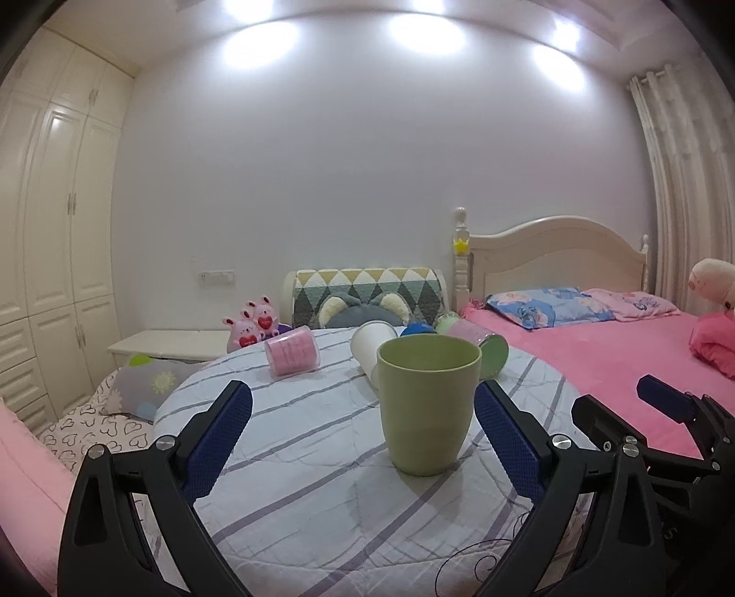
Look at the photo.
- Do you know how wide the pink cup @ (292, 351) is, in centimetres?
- About 7.3 cm across.
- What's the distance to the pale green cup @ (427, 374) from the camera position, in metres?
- Maybe 0.168 m.
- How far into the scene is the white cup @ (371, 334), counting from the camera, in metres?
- About 0.383 m from the camera.
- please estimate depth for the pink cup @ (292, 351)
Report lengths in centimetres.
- About 38.4 cm from the camera.
